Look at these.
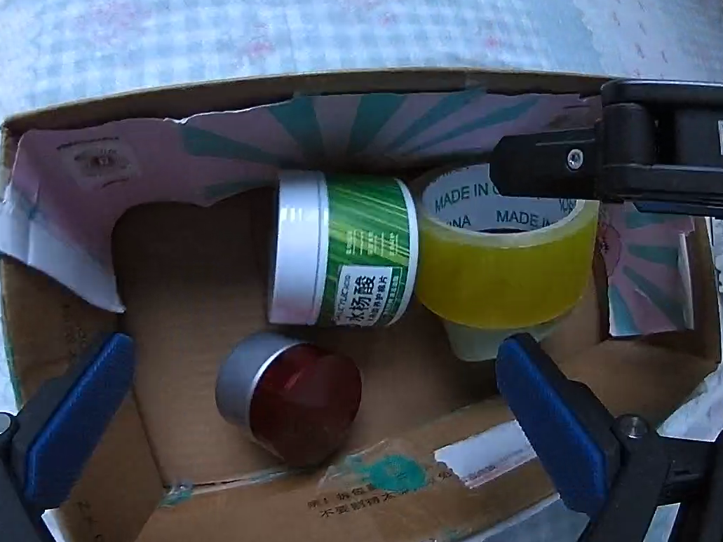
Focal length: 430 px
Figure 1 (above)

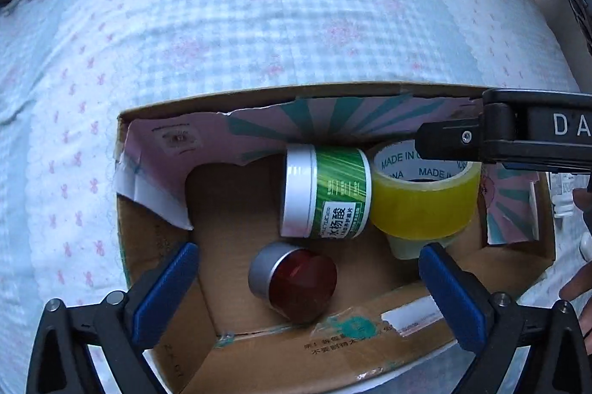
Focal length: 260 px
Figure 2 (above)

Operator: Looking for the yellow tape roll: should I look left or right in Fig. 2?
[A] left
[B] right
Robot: [B] right
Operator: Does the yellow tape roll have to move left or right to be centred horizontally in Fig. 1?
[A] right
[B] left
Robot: [B] left
